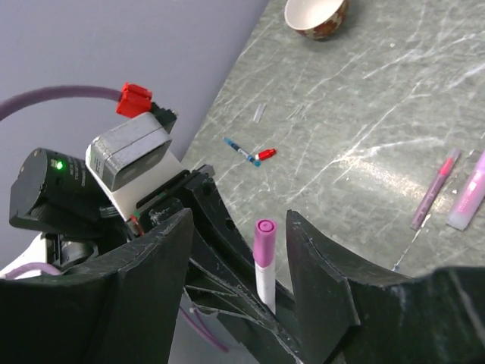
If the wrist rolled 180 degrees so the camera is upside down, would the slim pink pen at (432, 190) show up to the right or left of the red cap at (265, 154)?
left
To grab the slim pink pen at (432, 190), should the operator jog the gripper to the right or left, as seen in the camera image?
right
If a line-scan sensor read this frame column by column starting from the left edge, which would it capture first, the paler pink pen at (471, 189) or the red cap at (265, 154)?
the red cap
